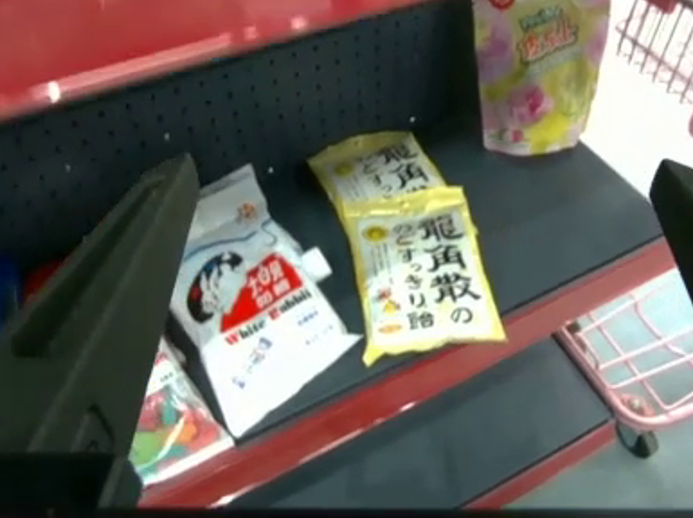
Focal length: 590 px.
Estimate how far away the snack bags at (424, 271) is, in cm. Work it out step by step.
True size ~ 12.3 cm
Edge pixels: (358, 283), (478, 262)
Size in the image = sqrt((478 - 358)**2 + (283 - 262)**2) = 122 px
Depth = focal length * true size / size in the image = 590 * 12.3 / 122 = 59.5 cm
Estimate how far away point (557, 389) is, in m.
0.944
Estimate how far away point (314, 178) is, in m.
0.705
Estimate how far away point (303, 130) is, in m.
0.694
